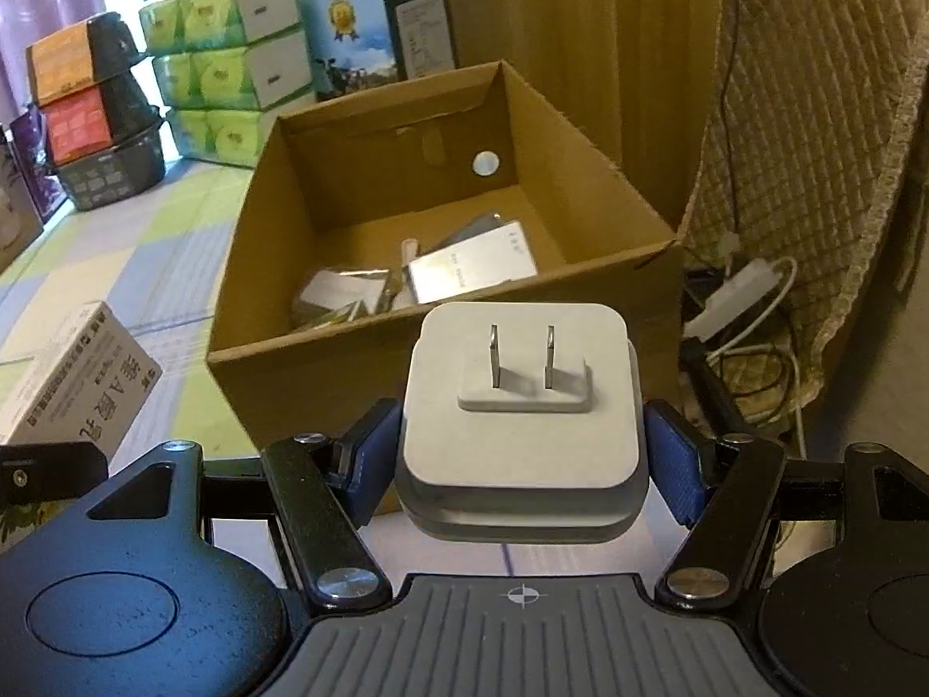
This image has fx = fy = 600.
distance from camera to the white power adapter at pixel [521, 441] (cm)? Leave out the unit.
12.1
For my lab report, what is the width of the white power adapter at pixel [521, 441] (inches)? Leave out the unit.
2.0
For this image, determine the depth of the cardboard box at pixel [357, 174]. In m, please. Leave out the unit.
0.540
